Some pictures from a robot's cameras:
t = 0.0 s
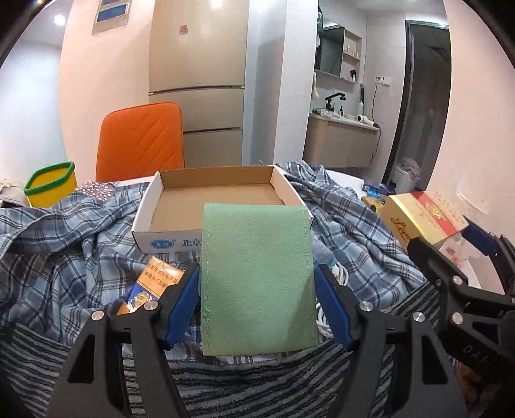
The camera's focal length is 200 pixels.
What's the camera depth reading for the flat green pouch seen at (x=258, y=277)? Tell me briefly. 11 cm.
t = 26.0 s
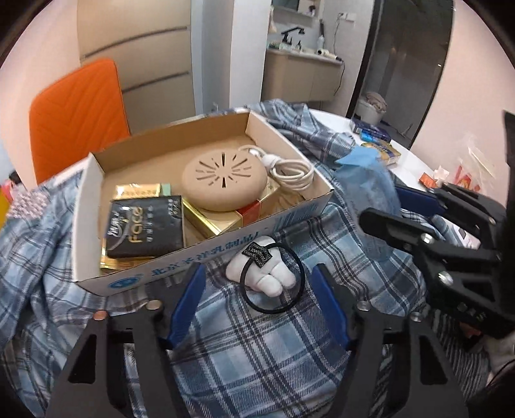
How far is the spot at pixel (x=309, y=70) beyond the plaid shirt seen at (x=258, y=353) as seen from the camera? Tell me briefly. 101 cm farther.
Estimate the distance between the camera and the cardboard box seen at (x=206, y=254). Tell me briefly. Close to 15 cm.
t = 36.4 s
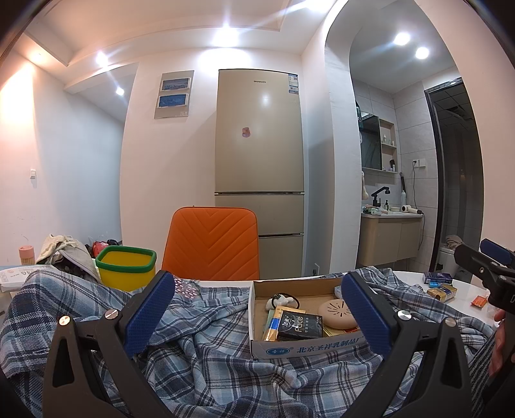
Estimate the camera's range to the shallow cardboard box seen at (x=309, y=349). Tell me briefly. Approximately 22 cm.
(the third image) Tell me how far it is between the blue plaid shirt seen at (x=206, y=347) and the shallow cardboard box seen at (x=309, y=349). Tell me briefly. My estimate is 14 cm.
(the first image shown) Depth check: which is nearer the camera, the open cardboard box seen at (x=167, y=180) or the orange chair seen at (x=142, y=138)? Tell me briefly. The open cardboard box is closest.
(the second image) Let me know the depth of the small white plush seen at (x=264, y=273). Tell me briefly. It's about 14 cm away.
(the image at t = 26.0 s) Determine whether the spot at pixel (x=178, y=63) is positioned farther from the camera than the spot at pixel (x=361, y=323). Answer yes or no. yes
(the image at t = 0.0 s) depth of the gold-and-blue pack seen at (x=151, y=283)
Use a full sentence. The camera is 16 cm from the gold-and-blue pack seen at (x=151, y=283).
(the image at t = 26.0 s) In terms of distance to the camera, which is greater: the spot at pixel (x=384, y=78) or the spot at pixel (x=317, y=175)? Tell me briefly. It's the spot at pixel (x=384, y=78).
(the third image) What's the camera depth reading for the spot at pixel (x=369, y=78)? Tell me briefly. Approximately 157 cm.
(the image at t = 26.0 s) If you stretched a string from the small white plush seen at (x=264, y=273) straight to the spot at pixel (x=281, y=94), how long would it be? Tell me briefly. My estimate is 140 cm.
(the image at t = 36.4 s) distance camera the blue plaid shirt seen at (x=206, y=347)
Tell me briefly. Somewhere near 22 cm.
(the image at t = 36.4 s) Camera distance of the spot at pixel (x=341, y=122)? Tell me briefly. Estimated at 121 cm.
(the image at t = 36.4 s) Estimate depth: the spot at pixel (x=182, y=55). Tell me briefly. Depth: 137 cm.
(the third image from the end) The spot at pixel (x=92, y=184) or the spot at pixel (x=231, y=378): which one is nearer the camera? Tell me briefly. The closer one is the spot at pixel (x=231, y=378).
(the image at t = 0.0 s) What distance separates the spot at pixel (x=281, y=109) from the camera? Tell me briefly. Its depth is about 113 cm.
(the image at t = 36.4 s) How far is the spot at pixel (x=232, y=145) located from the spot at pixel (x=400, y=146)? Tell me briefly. About 198 cm, straight-line.
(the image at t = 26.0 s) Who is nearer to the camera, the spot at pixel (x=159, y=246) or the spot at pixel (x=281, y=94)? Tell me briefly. The nearer one is the spot at pixel (x=159, y=246).
